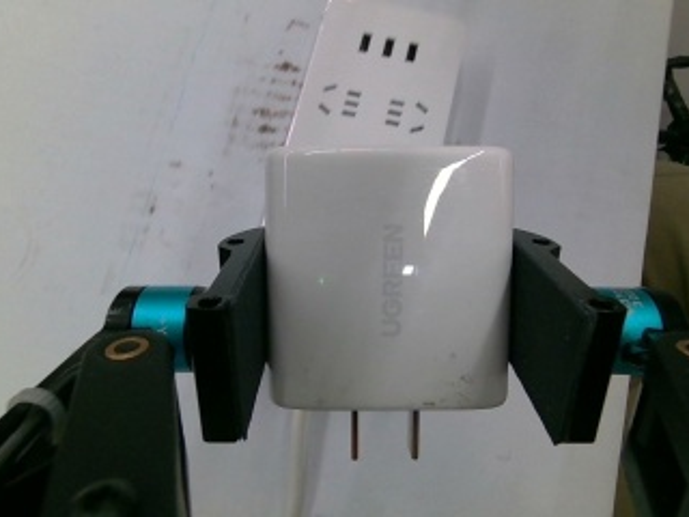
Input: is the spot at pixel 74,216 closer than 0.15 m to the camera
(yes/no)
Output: No.
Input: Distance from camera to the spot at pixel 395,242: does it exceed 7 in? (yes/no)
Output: No.
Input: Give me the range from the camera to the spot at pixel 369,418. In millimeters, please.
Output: Roughly 258 mm.
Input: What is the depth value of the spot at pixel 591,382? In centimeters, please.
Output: Roughly 6.8 cm.
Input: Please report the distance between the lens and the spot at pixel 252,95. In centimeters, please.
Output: Roughly 30.0 cm.
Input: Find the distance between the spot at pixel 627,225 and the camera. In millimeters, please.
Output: Roughly 280 mm.
